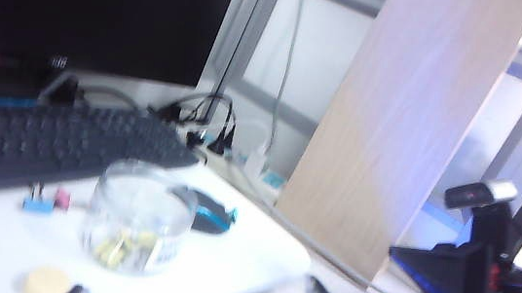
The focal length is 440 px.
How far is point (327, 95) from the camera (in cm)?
87.7
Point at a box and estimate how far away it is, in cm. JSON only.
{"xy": [136, 217], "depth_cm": 38.6}
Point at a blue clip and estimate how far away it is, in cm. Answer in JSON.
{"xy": [38, 204], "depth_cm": 42.6}
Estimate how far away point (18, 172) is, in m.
0.441
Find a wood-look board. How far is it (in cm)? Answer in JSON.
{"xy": [407, 105], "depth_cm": 68.5}
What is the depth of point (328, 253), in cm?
72.8
